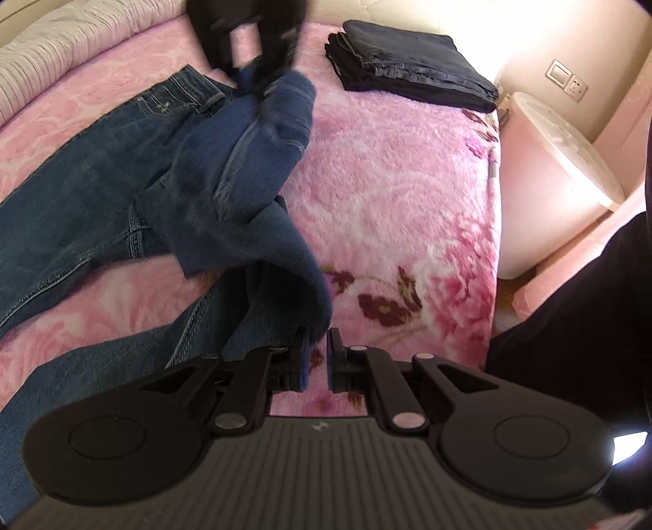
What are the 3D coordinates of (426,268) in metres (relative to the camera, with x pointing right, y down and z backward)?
(0.104, 0.005, -0.287)

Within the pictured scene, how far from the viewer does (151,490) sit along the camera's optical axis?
0.036m

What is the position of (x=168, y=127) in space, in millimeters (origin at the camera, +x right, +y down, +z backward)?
(-179, -160, -301)

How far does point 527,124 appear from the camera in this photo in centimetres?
57.9

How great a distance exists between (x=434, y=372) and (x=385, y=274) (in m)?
0.199

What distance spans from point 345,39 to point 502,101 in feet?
1.849

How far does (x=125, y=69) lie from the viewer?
41.3 cm

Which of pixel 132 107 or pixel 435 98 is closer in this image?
pixel 132 107

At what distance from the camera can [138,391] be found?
0.210 feet

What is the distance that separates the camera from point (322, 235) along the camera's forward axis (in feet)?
0.958

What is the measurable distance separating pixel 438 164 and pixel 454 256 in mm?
154

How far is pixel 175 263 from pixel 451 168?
36.3 cm

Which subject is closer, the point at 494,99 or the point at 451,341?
the point at 451,341

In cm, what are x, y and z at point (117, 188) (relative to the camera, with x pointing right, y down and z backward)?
(-20.5, -7.7, -25.1)

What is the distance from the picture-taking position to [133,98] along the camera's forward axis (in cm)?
33.5

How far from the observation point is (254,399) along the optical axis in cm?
7.0

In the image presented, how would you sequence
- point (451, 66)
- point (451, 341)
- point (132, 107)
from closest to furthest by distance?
1. point (451, 341)
2. point (132, 107)
3. point (451, 66)

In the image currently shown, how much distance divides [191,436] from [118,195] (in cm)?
28.0

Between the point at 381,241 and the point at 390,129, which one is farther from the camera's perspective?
the point at 390,129

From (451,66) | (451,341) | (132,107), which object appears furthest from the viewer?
(451,66)

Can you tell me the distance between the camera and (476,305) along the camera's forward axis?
0.272 metres

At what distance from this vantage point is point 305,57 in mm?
513

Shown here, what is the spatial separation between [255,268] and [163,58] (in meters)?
0.540
